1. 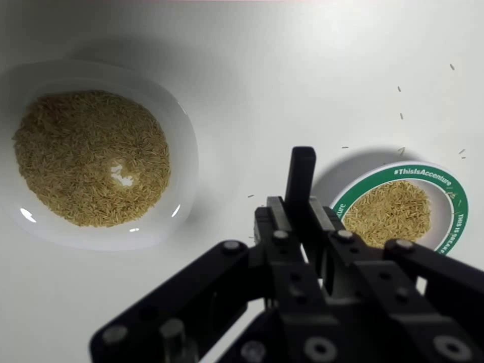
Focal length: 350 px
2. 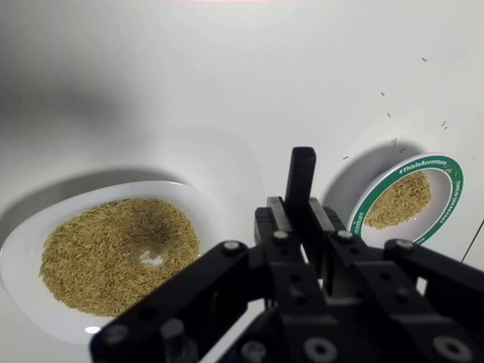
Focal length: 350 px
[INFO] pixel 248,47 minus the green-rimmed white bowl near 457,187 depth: -0.139 meters
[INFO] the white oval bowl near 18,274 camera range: 0.312 meters
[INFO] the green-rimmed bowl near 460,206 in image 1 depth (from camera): 0.391 meters
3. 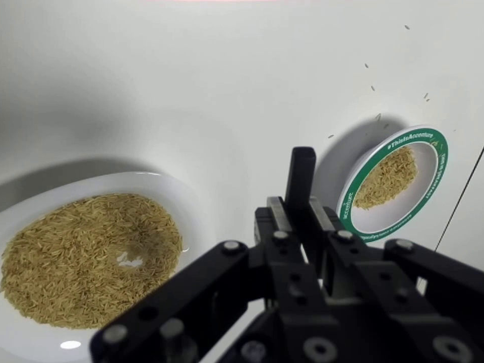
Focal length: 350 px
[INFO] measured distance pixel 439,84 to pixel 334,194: 0.181 meters
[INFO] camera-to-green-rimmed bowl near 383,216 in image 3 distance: 0.478 meters
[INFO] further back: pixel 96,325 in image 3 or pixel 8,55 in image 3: pixel 96,325 in image 3
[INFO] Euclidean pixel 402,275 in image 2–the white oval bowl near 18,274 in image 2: 0.336 meters
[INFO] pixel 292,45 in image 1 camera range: 0.342 meters
